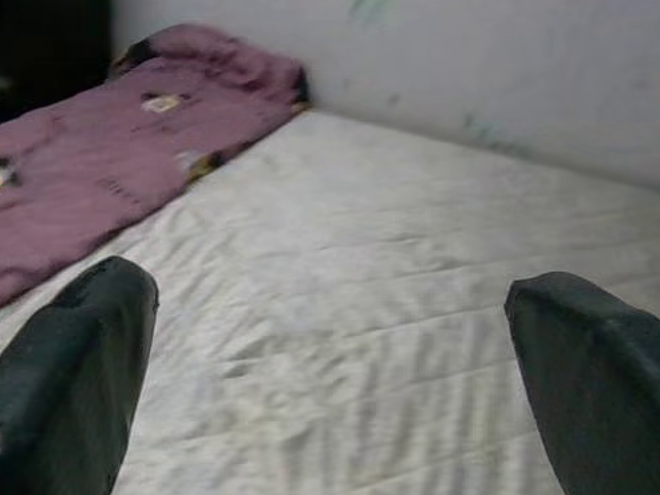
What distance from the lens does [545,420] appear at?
9.3cm

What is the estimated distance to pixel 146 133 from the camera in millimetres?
1046

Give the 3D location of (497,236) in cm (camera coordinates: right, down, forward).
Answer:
(28.2, -1.8, 95.0)

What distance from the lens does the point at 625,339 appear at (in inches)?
2.88

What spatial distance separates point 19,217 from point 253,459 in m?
0.52

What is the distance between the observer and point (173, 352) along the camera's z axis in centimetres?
60.1

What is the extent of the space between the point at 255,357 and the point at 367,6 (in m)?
0.96

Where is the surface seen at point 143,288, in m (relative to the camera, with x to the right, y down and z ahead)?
(-0.032, 0.007, 0.091)

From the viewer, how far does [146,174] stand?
904mm

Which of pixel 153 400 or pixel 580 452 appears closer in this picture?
pixel 580 452

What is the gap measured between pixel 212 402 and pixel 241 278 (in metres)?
0.22

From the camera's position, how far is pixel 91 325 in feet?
0.23

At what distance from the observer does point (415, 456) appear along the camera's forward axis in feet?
1.75

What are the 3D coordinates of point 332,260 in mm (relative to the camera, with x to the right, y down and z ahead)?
(2, 19, 810)

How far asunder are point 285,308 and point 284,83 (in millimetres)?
738

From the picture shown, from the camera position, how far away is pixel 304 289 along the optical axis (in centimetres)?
73.8

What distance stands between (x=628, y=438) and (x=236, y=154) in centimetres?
105.9

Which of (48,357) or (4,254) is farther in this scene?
(4,254)

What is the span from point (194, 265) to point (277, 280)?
0.388 ft

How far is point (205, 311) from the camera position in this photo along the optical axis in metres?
0.67

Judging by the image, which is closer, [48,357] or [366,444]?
[48,357]

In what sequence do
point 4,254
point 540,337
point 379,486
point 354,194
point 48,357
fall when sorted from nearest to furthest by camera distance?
point 48,357
point 540,337
point 379,486
point 4,254
point 354,194

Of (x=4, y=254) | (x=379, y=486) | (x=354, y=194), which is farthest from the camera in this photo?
(x=354, y=194)
